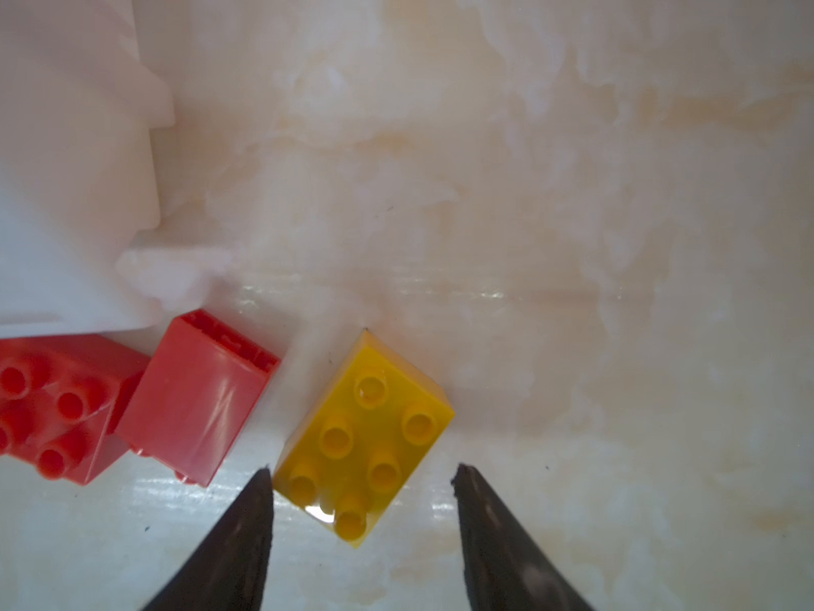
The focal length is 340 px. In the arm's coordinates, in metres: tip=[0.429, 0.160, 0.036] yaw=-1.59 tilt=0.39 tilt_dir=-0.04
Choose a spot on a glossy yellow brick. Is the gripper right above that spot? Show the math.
Glossy yellow brick: at (366, 434)
Spot straight below the gripper: (362, 492)
Gap right in the picture ≈ 0.001 m
Gap up in the picture ≈ 0.015 m
Picture right, in the arm's axes = (cos(yaw), sin(yaw)) = (cos(-1.59), sin(-1.59)) = (-0.019, -1.000)
Picture up, in the arm's axes = (-sin(yaw), cos(yaw)) = (1.000, -0.019)
Move = gap right × picture right + gap up × picture up = 0.001 × (-0.019, -1.000) + 0.015 × (1.000, -0.019) = (0.015, -0.001) m
Goal = tip + move = (0.429, 0.160) + (0.015, -0.001) = (0.444, 0.159) m
Distance to move = √(0.015² + (-0.001)²) = 0.015 m
Lined up (within 0.02 m)? 0.015 < 0.02, so yes
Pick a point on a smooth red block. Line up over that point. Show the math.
Smooth red block: at (194, 402)
Spot straight below the gripper: (362, 492)
Gap right in the picture ≈ -0.048 m
Gap up in the picture ≈ 0.022 m
Picture right, in the arm's axes = (cos(yaw), sin(yaw)) = (cos(-1.59), sin(-1.59)) = (-0.019, -1.000)
Picture up, in the arm's axes = (-sin(yaw), cos(yaw)) = (1.000, -0.019)
Move = gap right × picture right + gap up × picture up = -0.048 × (-0.019, -1.000) + 0.022 × (1.000, -0.019) = (0.023, 0.048) m
Goal = tip + move = (0.429, 0.160) + (0.023, 0.048) = (0.452, 0.208) m
Distance to move = √(0.023² + 0.048²) = 0.053 m
Lined up already (within 0.02 m)? 0.053 ≥ 0.02, so no
